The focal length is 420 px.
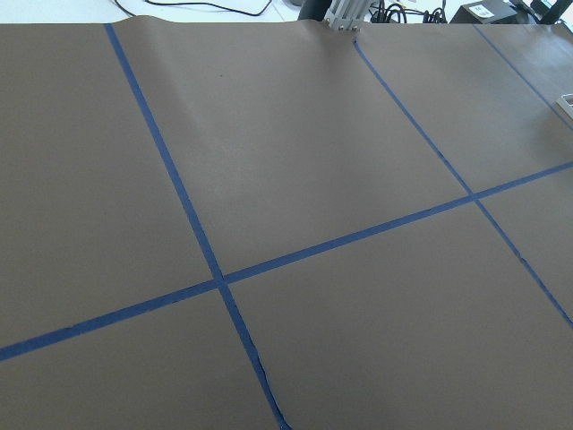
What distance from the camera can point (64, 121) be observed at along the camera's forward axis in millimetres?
449

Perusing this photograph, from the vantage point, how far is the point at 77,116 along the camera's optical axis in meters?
0.458

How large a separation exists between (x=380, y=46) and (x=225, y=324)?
598 millimetres

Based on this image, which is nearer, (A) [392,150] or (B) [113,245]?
(B) [113,245]

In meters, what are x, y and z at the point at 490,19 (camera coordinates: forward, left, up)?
(1.101, -0.539, 0.526)

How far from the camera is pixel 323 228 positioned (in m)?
0.482

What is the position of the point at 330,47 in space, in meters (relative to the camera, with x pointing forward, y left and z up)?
(0.701, -0.074, 0.287)

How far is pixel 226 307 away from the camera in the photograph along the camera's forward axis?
392mm

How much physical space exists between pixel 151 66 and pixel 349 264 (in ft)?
1.166

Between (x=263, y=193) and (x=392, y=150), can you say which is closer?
(x=263, y=193)

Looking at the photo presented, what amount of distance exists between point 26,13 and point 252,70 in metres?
0.391

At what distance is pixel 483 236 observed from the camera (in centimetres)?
56.1

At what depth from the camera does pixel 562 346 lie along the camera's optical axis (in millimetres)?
498

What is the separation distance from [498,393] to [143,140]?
47.0 cm

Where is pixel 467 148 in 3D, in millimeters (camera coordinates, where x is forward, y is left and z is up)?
(667, -290, 111)

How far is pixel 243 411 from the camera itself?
34.7cm

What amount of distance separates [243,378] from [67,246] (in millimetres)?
197

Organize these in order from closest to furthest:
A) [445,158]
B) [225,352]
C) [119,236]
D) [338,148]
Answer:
1. [225,352]
2. [119,236]
3. [338,148]
4. [445,158]

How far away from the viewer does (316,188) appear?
51.4cm

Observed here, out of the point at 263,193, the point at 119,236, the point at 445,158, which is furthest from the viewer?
the point at 445,158

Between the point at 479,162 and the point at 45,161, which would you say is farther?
the point at 479,162

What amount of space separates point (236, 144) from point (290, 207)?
10.5cm

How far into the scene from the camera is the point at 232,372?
14.23 inches
